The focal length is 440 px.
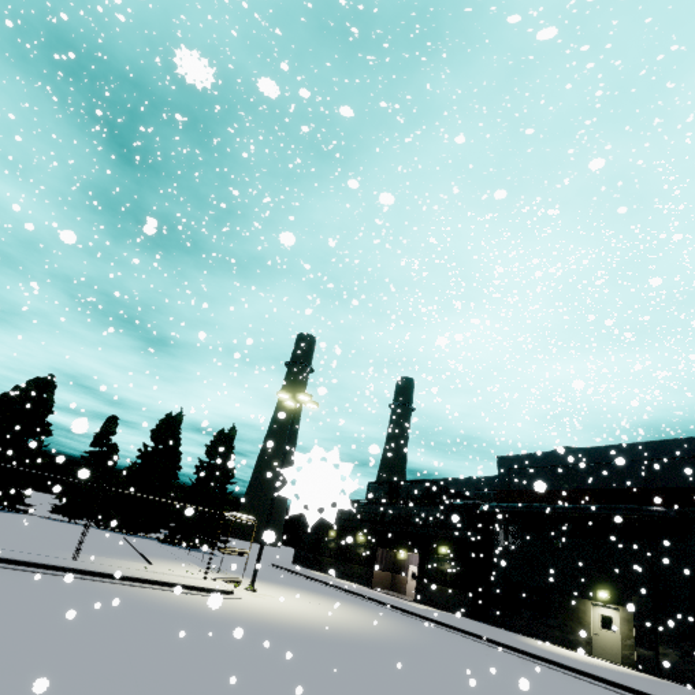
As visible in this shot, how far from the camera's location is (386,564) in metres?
39.6

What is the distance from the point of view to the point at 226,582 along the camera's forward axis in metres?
21.0

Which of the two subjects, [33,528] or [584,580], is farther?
[33,528]

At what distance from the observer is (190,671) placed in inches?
321

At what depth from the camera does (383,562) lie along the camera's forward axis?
39.5m

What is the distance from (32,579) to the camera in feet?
44.3

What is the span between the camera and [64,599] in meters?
11.7

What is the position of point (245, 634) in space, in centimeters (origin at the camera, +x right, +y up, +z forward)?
(-290, -821, 1205)

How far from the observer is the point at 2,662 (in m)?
6.74

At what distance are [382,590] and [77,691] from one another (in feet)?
119

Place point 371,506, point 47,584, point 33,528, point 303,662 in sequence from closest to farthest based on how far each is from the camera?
point 303,662
point 47,584
point 33,528
point 371,506

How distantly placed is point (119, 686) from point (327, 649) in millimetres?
7142

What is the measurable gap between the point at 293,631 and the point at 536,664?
1067cm

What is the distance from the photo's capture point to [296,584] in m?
29.2

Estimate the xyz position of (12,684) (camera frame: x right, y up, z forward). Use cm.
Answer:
(-483, -489, 607)

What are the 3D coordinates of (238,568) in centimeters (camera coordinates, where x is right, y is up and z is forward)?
(-831, -1706, 3264)

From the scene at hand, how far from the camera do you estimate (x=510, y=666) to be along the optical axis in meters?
15.4

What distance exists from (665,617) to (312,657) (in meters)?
18.8

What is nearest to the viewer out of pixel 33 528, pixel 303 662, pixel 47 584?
pixel 303 662

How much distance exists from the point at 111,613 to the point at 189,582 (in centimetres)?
733

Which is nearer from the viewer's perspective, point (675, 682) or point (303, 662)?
point (303, 662)

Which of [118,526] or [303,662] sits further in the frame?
[118,526]

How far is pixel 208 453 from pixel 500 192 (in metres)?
45.6
